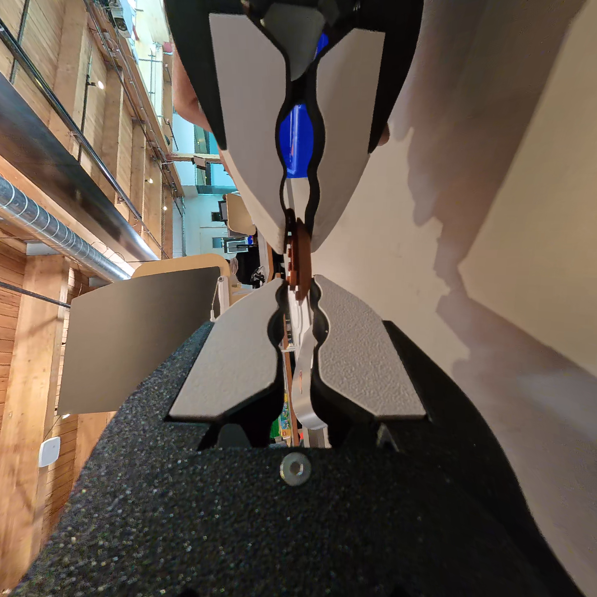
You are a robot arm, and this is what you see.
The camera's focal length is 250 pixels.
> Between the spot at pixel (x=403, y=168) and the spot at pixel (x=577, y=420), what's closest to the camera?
the spot at pixel (x=577, y=420)
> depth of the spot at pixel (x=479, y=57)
approximately 4.6 inches
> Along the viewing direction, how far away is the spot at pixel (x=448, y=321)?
approximately 5.8 inches
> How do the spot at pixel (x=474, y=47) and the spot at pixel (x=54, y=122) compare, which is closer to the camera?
the spot at pixel (x=474, y=47)
